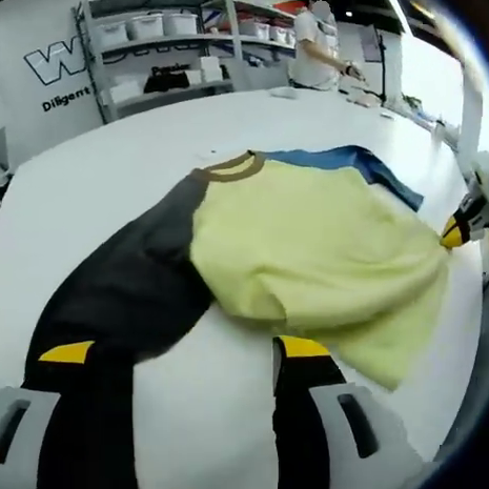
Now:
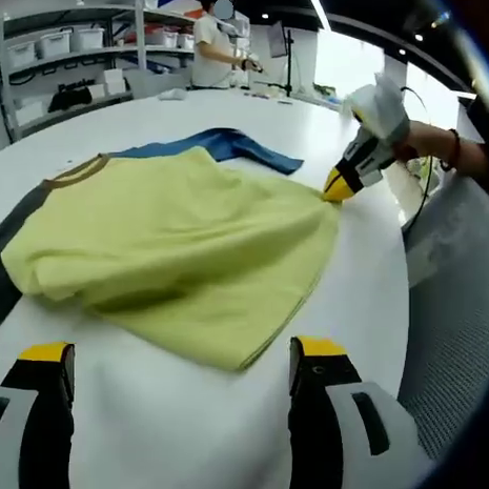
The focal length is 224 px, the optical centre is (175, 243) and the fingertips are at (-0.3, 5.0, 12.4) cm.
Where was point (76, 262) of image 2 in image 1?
[303, 286]
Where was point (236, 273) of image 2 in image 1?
[397, 309]
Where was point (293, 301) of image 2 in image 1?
[424, 338]
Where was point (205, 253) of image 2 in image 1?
[398, 293]
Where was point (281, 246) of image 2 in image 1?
[422, 289]
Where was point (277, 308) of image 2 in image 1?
[416, 343]
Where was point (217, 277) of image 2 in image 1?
[390, 311]
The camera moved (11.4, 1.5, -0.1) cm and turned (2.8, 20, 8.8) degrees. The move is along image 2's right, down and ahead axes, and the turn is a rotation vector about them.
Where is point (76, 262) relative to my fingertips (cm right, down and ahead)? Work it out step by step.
In image 1: (303, 286)
Lens distortion: too large to triangulate
Depth ~ 16.5 cm
Right of the camera ~ -7.9 cm
Down from the camera ~ 1.5 cm
From the fingertips = (right, down, depth) - fingertips = (-7.9, 1.5, 16.5) - (-0.3, 5.0, 12.4) = (-7.6, -3.5, 4.1) cm
If I closed now, would that point be between the fingertips? no
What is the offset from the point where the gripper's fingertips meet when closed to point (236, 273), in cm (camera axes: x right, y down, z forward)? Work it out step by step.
In image 1: (397, 309)
Lens distortion: too large to triangulate
Depth ~ 19.9 cm
Right of the camera ~ 5.6 cm
Down from the camera ~ 2.8 cm
From the fingertips = (right, down, depth) - fingertips = (5.6, 2.8, 19.9) - (-0.3, 5.0, 12.4) = (5.9, -2.2, 7.5) cm
If I closed now, would that point be between the fingertips? no
